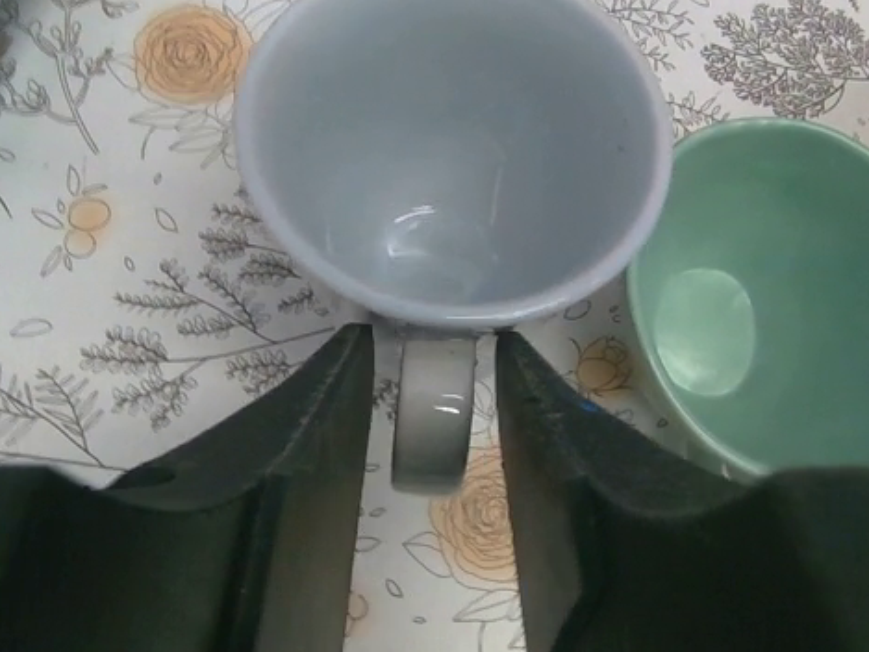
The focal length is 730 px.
1. Which direction, left or right, do you sweep the teal mug at (793,293) to get it closer to the gripper, as the camera sees it?
A. right
B. left
B
2. Which thirds line would the teal mug at (793,293) have to cross the centre of the frame to reach: right or left?
A. right
B. left
B
